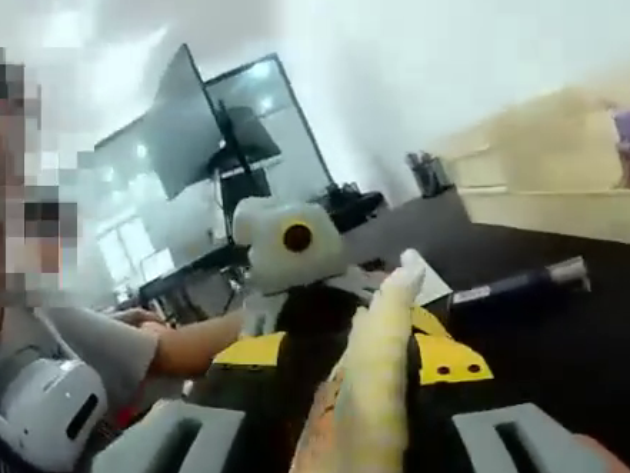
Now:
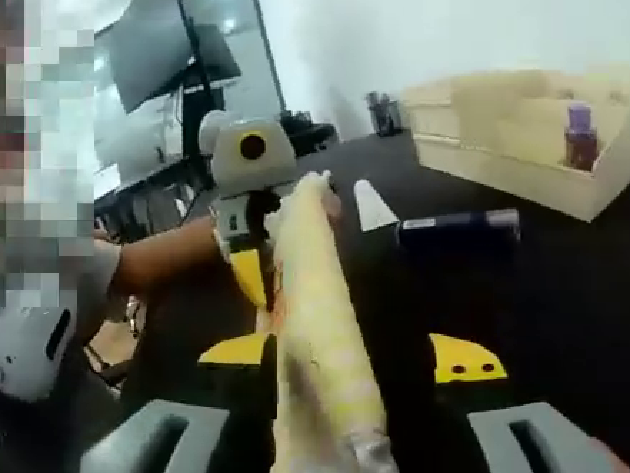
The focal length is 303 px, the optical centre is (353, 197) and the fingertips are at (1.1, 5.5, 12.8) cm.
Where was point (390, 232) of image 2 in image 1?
[441, 307]
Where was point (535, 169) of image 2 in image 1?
[592, 200]
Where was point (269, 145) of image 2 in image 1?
[314, 231]
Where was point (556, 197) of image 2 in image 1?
[621, 228]
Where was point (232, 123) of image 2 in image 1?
[267, 211]
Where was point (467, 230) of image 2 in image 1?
[529, 293]
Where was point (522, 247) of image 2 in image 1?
[594, 298]
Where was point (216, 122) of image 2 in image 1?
[249, 210]
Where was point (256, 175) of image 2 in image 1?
[302, 269]
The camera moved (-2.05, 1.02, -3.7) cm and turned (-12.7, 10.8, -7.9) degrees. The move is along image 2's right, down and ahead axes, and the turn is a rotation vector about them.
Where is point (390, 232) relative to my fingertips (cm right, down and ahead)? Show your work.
In image 1: (441, 307)
Lens distortion: too large to triangulate
Estimated depth ≈ 33.9 cm
Right of the camera = (x - centre x) · depth / focal length = (390 - 353) · 33.9 / 303 = 4.1 cm
Down from the camera = (y - centre y) · depth / focal length = (232 - 197) · 33.9 / 303 = 3.9 cm
From the fingertips = (right, down, depth) - fingertips = (4.1, 3.9, 33.9) - (1.1, 5.5, 12.8) = (3.0, -1.6, 21.1) cm
Would closing now pinch that exact spot? no
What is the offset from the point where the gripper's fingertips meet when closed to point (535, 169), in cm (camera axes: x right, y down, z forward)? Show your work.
In image 1: (592, 200)
Lens distortion: too large to triangulate
Estimated depth ≈ 29.2 cm
Right of the camera ≈ 20.1 cm
Down from the camera ≈ -3.1 cm
From the fingertips = (right, down, depth) - fingertips = (20.1, -3.1, 29.2) - (1.1, 5.5, 12.8) = (19.0, -8.6, 16.4) cm
Would closing now pinch that exact spot? no
